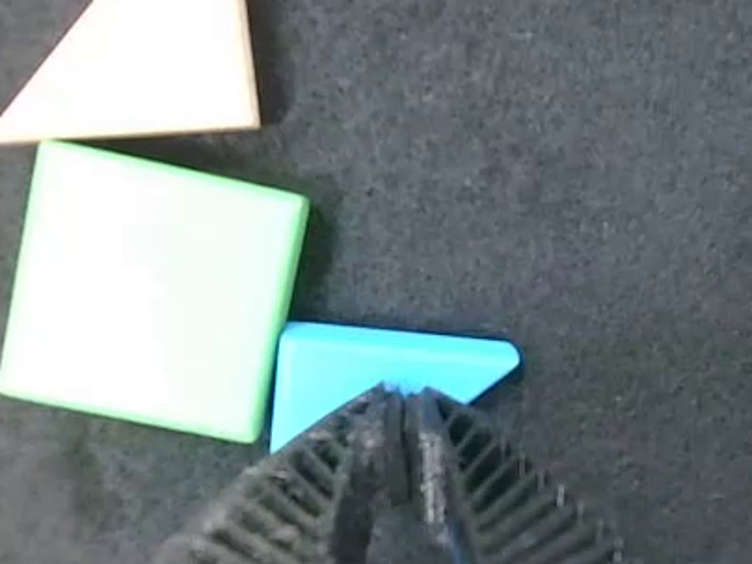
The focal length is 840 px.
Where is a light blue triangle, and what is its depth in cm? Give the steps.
Location: (423, 360)
Endpoints: (275, 389), (484, 337)
Apparent size = sqrt((484 - 275)^2 + (389 - 337)^2) = 215 px
Actual size ≈ 3.2 cm
Distance = focal length * actual size / apparent size = 840 * 3.2 / 215 = 12.5 cm
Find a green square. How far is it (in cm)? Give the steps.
Location: (157, 293)
Endpoints: (17, 265), (285, 319)
Apparent size = sqrt((285 - 17)^2 + (319 - 265)^2) = 273 px
Actual size ≈ 3.7 cm
Distance = focal length * actual size / apparent size = 840 * 3.7 / 273 = 11.4 cm
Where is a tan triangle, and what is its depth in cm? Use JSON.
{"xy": [144, 45], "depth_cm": 11.7}
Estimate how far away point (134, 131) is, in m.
0.118
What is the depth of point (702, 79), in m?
0.129
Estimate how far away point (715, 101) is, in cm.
13.0
